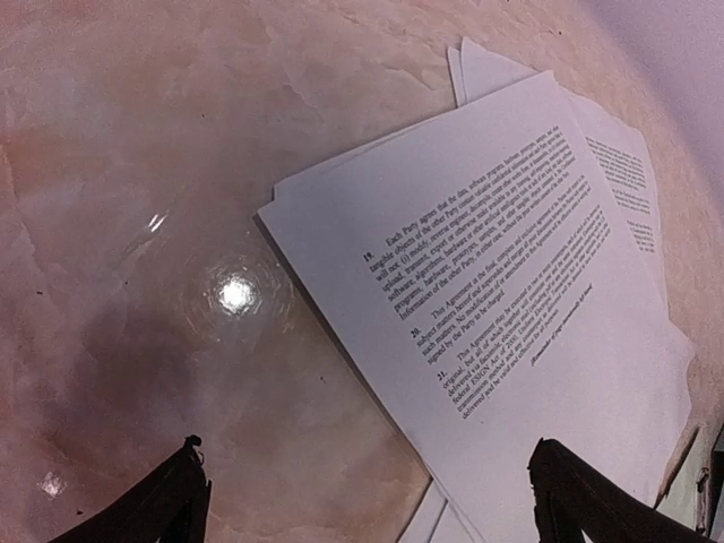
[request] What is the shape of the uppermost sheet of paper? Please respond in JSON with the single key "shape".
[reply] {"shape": "rectangular"}
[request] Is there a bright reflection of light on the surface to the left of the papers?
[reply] Yes, there is.
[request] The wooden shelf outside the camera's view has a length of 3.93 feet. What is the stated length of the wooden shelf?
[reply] The wooden shelf is stated to be 3.93 feet long.
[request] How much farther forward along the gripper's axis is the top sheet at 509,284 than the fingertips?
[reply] 3.7 in
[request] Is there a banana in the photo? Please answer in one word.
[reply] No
